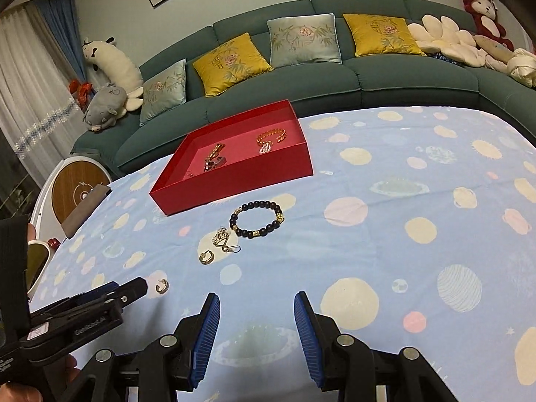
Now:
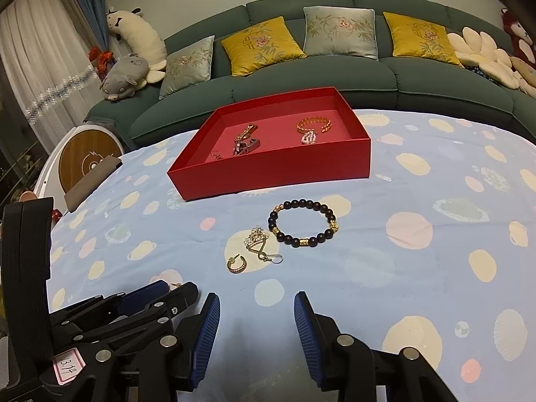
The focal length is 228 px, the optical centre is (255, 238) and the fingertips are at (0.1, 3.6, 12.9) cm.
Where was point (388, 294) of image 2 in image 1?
[324, 263]
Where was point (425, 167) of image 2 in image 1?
[367, 157]
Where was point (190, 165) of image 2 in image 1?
[167, 184]
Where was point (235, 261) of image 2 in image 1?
[206, 255]
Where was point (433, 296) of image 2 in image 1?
[366, 261]
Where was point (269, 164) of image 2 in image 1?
[232, 175]
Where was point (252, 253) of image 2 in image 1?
[218, 247]
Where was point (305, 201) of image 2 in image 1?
[258, 202]
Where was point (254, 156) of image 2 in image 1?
[220, 170]
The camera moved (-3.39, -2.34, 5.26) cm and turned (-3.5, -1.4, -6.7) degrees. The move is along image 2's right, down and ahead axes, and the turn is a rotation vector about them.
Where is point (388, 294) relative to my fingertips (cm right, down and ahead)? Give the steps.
Same point in image 1: (324, 263)
Lens distortion: too large to triangulate
Estimated depth ≈ 14.4 cm
Right of the camera ≈ 9.9 cm
Down from the camera ≈ 4.1 cm
Offset = (right, down, depth) − fingertips = (9.9, 4.1, 14.4) − (0.1, 3.6, 12.9) = (9.8, 0.5, 1.5) cm
Between the fingers? no
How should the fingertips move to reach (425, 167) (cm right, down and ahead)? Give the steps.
Same point in image 1: (367, 157)
Lens distortion: too large to triangulate
Estimated depth ≈ 21.2 cm
Right of the camera ≈ 21.0 cm
Down from the camera ≈ -8.7 cm
Offset = (right, down, depth) − fingertips = (21.0, -8.7, 21.2) − (0.1, 3.6, 12.9) = (20.9, -12.3, 8.3) cm
Between the fingers? no
